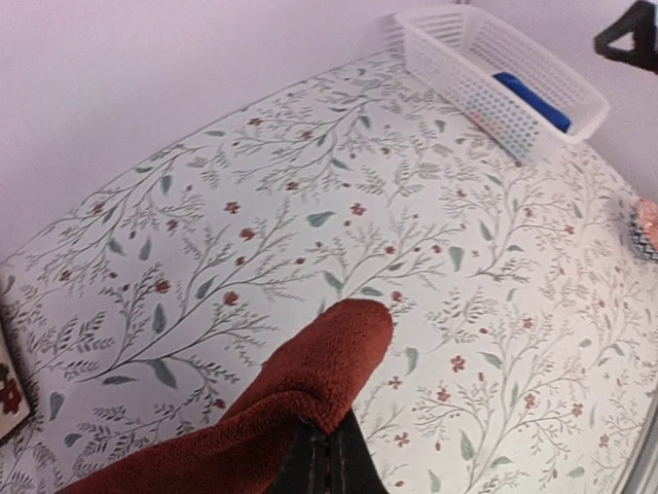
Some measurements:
The estimated depth of the spot at (549, 454) from the camera is two hundred sixty-nine millimetres.
The depth of the spot at (443, 38) is five hundred seventy-two millimetres.
A straight line from the spot at (443, 38) to the spot at (521, 277) would be four hundred seventy-seven millimetres long.
